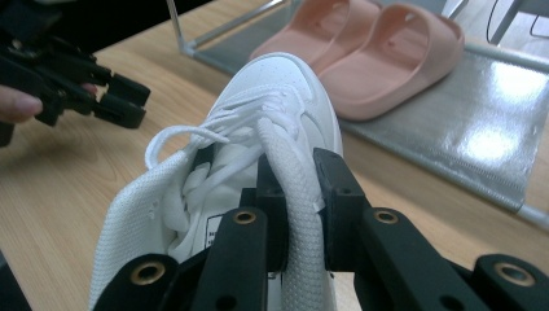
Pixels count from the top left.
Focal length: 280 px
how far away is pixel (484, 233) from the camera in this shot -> approx. 229 millimetres
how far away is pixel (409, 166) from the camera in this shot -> approx. 277 millimetres
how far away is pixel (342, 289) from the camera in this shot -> approx. 204 millimetres
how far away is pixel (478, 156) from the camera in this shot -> approx. 278 millimetres
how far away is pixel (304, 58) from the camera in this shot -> approx. 350 millimetres
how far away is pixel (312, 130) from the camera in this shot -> approx. 142 millimetres
